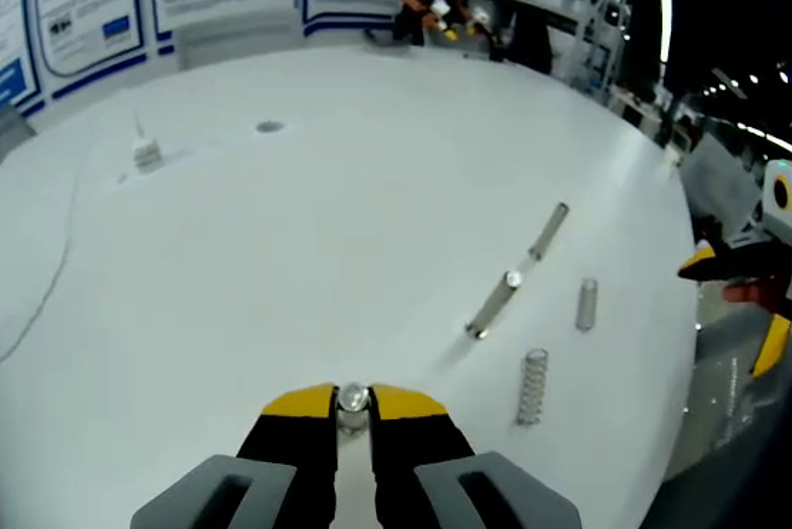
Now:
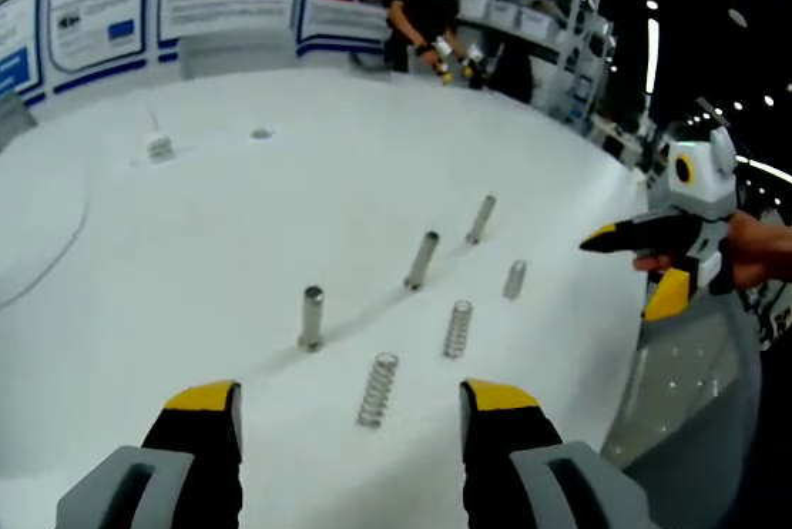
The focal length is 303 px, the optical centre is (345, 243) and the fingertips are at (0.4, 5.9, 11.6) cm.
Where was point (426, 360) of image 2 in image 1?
[496, 431]
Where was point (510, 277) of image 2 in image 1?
[581, 301]
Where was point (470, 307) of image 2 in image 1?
[545, 355]
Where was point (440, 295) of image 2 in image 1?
[504, 337]
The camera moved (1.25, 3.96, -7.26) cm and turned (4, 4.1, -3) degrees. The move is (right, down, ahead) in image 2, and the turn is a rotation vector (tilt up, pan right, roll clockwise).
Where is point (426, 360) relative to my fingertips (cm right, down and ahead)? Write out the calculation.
Match in image 1: (496, 431)
Lens distortion: too large to triangulate
Estimated depth ≈ 21.0 cm
Right of the camera ≈ 6.1 cm
Down from the camera ≈ 8.7 cm
From the fingertips = (right, down, depth) - fingertips = (6.1, 8.7, 21.0) - (0.4, 5.9, 11.6) = (5.7, 2.8, 9.4) cm
Between the fingers? no
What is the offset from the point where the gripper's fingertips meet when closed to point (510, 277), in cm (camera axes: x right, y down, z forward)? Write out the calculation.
Match in image 1: (581, 301)
Lens distortion: too large to triangulate
Estimated depth ≈ 27.7 cm
Right of the camera ≈ 17.0 cm
Down from the camera ≈ 3.5 cm
From the fingertips = (right, down, depth) - fingertips = (17.0, 3.5, 27.7) - (0.4, 5.9, 11.6) = (16.6, -2.4, 16.1) cm
Between the fingers? no
